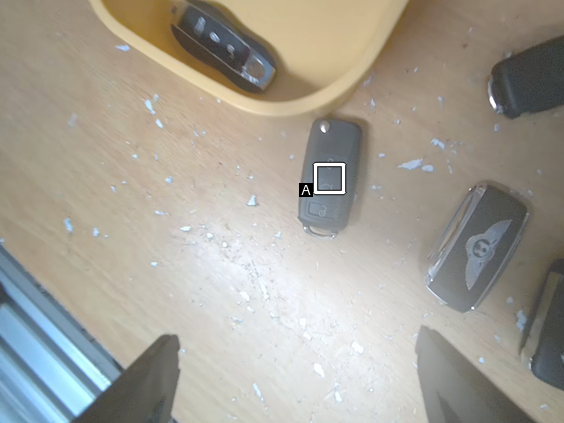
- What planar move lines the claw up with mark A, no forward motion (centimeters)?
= right 2.2; up 1.7
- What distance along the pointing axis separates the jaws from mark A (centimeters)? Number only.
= 9.2
